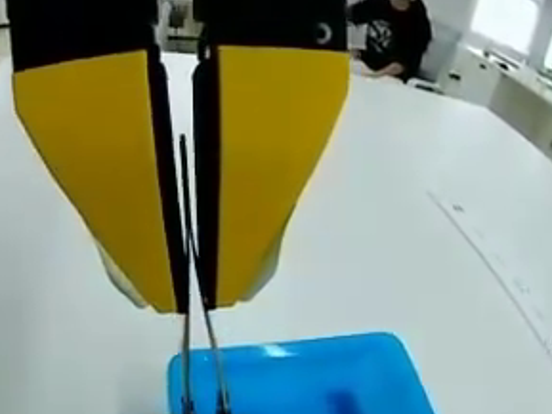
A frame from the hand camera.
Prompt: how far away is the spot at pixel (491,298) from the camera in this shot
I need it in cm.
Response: From the viewpoint of this photo, the spot at pixel (491,298) is 34 centimetres away.

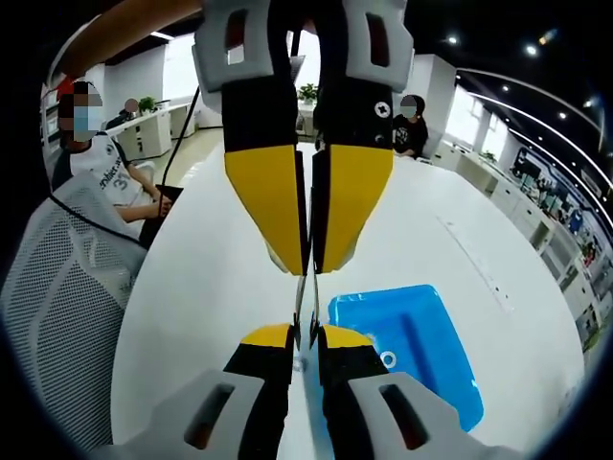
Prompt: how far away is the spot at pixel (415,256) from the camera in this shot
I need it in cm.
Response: From the viewpoint of this photo, the spot at pixel (415,256) is 30 centimetres away.

